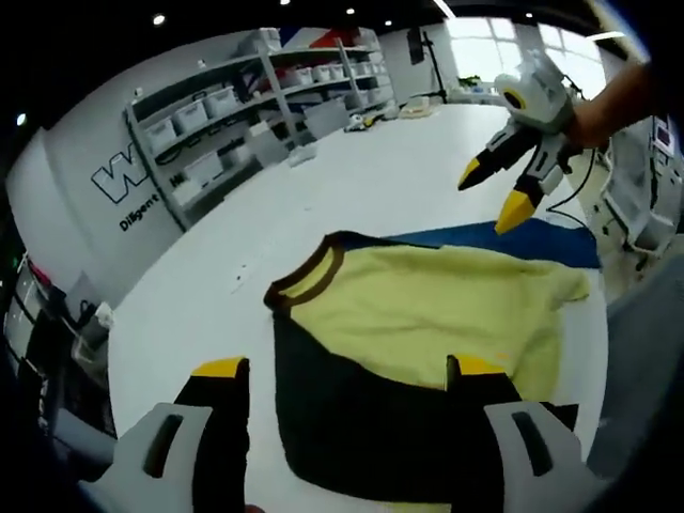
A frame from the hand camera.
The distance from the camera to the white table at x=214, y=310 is 14 in.
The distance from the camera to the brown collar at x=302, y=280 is 13 in.
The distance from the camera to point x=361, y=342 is 9 in.
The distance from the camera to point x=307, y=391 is 8 in.
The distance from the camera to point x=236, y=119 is 87 in.
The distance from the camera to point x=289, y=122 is 85 in.
